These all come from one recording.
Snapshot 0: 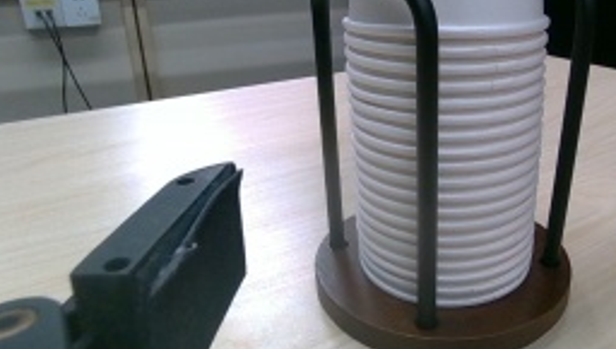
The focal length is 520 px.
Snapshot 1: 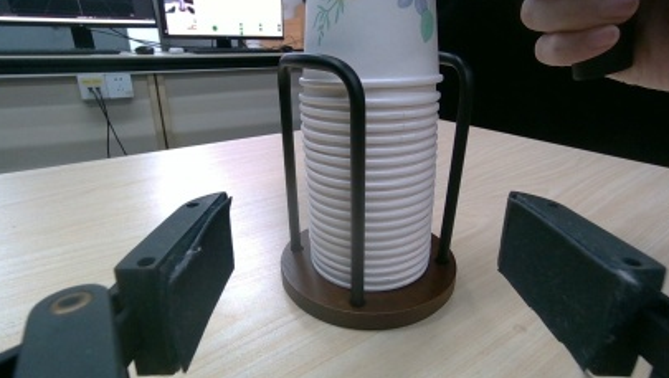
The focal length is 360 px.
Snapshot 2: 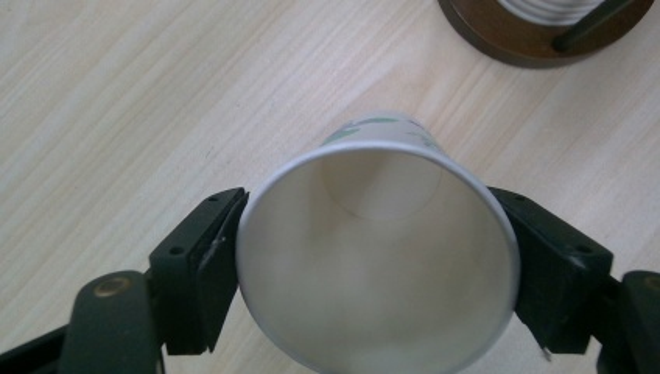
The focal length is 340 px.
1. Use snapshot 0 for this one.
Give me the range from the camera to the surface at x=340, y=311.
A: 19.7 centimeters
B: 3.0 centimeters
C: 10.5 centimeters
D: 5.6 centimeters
A
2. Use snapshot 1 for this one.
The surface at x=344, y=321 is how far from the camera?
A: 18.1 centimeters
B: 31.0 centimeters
A
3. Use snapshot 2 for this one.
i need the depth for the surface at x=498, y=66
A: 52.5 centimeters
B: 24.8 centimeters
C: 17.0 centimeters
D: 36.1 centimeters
C
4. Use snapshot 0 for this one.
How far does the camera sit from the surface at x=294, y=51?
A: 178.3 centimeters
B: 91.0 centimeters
A
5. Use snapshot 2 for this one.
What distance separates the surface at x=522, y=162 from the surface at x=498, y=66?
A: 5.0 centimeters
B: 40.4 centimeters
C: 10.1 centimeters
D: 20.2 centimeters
A
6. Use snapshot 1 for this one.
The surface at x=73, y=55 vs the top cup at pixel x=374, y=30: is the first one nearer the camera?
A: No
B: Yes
A
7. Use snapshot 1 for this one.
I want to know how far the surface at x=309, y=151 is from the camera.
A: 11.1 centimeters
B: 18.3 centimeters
B
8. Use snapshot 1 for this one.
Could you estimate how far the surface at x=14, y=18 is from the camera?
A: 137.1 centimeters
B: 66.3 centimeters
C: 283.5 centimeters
A
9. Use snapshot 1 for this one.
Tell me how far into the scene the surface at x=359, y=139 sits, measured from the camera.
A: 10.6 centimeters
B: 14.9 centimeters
B
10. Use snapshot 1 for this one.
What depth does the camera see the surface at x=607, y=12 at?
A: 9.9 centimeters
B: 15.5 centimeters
B
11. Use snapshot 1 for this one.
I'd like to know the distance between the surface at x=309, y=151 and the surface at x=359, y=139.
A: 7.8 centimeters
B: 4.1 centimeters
B
